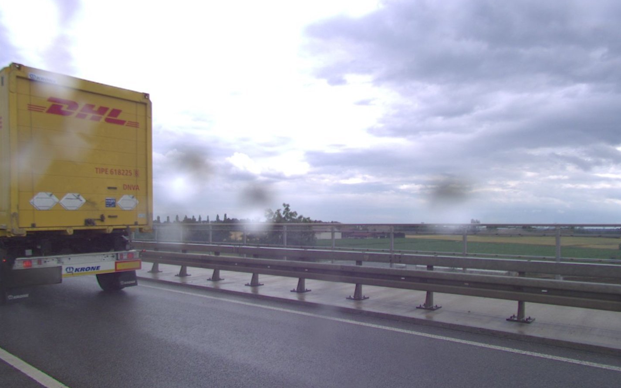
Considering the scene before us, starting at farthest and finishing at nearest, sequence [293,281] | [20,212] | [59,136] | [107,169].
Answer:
[293,281] > [20,212] > [107,169] > [59,136]

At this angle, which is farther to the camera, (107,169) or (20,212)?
(20,212)

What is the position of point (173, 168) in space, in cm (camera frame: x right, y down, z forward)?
(-221, -40, 692)

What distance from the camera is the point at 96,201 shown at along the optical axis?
5.84 metres

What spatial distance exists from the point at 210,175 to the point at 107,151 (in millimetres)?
1833

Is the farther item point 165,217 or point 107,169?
point 165,217

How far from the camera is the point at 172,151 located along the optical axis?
6883mm

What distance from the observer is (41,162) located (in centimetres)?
586

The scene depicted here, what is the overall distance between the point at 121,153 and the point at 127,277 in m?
1.81

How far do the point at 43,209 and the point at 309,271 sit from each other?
4.48m

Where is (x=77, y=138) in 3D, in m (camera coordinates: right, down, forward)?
(-3.10, -0.71, 5.68)

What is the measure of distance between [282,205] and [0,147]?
149 feet

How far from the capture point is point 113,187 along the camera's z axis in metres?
6.04

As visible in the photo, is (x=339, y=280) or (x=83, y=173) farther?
(x=339, y=280)

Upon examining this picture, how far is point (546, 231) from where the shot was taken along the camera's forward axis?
8.83 meters

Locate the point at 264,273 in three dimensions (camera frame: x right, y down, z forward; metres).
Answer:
(-0.95, 1.57, 8.75)

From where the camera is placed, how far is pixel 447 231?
1008cm

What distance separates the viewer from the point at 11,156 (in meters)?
6.68

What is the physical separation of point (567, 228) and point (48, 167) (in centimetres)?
901

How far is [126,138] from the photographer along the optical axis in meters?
6.23

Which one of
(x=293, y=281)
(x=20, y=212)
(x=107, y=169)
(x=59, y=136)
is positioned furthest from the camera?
(x=293, y=281)

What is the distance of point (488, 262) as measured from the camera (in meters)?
6.31

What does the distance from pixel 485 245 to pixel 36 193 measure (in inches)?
335
